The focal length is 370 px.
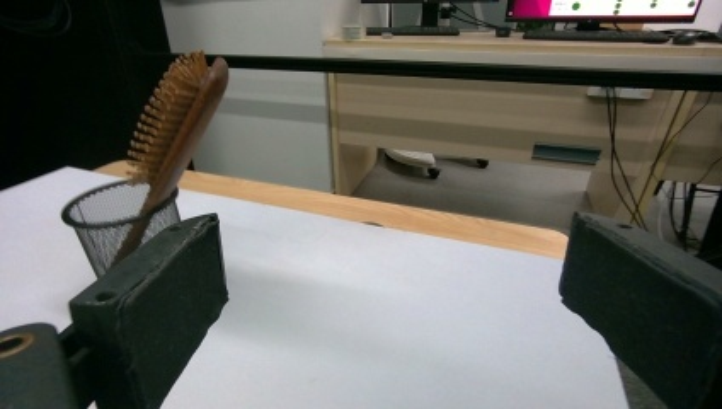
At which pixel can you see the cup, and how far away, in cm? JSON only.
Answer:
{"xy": [104, 224], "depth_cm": 28.7}

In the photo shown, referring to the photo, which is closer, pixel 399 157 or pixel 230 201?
pixel 230 201

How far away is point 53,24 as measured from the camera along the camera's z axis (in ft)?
4.198

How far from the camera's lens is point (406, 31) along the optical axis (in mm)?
1513

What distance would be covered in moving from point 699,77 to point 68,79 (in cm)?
194.3

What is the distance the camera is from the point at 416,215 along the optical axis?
523 millimetres

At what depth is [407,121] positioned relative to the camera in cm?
147.5

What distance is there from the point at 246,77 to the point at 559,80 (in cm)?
120.9

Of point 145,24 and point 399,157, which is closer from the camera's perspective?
point 145,24

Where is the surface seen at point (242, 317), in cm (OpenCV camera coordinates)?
(-10.4, 10.1, 32.8)

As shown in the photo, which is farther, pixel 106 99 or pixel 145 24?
pixel 106 99

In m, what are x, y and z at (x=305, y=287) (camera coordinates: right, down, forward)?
(-0.053, 0.081, 0.364)

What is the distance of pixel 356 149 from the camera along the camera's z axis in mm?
1844

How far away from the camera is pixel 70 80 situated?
136.8 centimetres

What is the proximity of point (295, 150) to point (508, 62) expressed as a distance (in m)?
0.933

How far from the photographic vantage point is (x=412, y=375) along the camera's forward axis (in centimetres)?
27.4

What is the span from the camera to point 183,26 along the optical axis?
1.571 metres

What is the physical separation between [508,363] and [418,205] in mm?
1525
